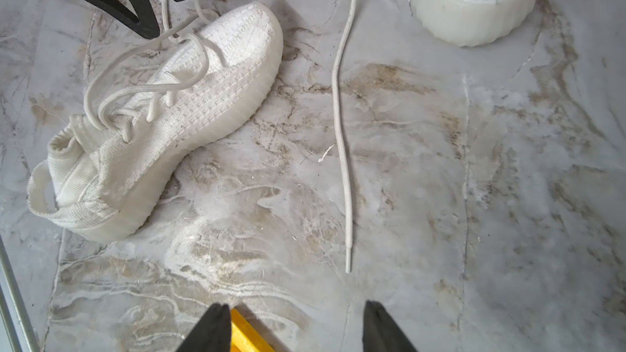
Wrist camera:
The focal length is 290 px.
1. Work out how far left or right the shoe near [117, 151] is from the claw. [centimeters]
left: 12.9 cm
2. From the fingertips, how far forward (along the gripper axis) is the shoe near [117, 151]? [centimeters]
11.9 cm
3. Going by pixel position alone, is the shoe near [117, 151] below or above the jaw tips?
above
